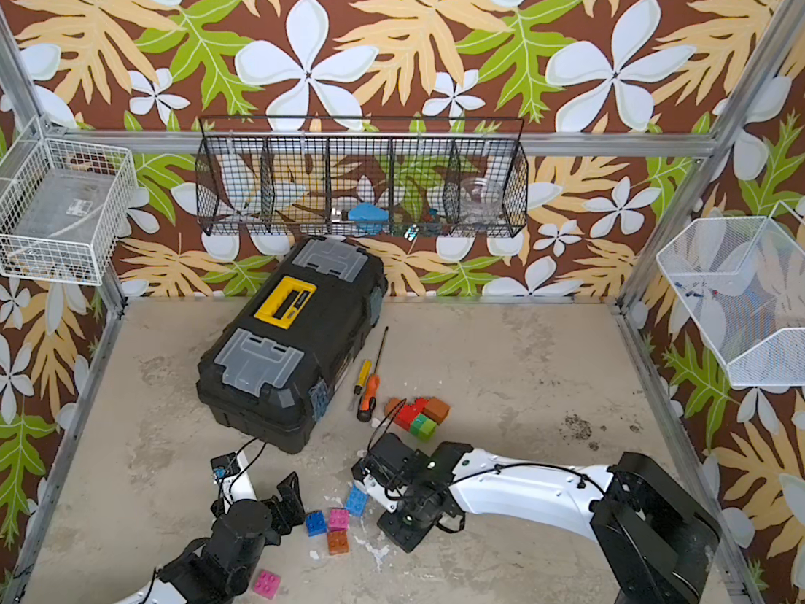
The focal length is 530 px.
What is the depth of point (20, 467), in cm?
90.5
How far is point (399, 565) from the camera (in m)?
0.864
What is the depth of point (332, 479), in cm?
95.6
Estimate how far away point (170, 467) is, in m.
0.973
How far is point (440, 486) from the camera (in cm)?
62.3
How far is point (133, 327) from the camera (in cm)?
119.6
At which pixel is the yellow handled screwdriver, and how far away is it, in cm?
(365, 370), 109.2 cm
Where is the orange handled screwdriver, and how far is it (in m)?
(370, 390), 1.060 m
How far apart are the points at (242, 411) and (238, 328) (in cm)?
14.5
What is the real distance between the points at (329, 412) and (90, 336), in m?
0.563
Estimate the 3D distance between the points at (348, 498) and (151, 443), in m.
0.385
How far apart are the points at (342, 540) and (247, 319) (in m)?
0.413
